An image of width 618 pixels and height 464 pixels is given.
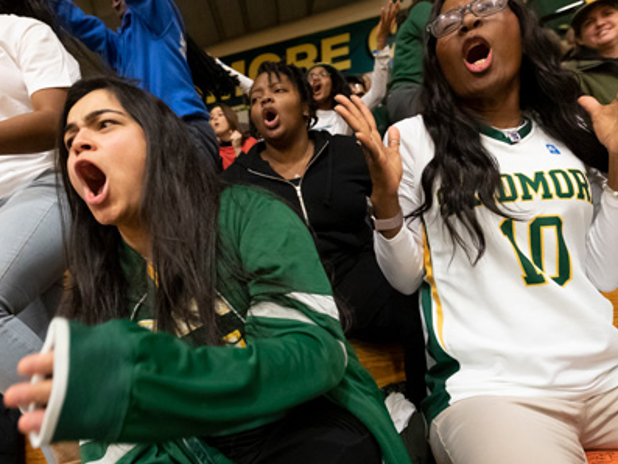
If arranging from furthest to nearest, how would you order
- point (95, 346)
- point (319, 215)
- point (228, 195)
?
point (319, 215)
point (228, 195)
point (95, 346)

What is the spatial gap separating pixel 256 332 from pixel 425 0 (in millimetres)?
2388

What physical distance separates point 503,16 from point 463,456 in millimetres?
1061

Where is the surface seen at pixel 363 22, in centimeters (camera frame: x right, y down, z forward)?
(68, -268, 746)

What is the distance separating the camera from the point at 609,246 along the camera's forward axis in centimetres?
135

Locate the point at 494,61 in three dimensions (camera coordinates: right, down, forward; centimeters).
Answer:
(45, -42, 144)

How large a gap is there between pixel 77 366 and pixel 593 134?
4.50 ft

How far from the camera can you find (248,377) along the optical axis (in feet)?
2.52

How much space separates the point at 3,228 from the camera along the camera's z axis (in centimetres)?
134

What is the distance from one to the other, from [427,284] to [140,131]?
2.43 feet

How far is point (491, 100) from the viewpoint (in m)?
1.48

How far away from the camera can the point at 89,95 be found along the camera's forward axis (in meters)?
1.21

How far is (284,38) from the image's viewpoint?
25.3 feet

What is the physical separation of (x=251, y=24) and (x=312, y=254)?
7.19 metres

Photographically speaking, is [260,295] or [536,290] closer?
[260,295]

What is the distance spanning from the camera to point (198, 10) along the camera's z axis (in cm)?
700

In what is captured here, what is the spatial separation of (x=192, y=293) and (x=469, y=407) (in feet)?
1.90

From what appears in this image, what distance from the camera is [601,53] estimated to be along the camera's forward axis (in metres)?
2.83

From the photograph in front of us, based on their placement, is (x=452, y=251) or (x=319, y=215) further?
(x=319, y=215)

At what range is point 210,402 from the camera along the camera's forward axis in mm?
721

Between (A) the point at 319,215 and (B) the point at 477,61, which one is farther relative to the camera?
(A) the point at 319,215

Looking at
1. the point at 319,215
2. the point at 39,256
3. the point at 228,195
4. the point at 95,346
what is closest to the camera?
the point at 95,346

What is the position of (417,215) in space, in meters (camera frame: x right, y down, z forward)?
(0.26, -0.04, 1.39)
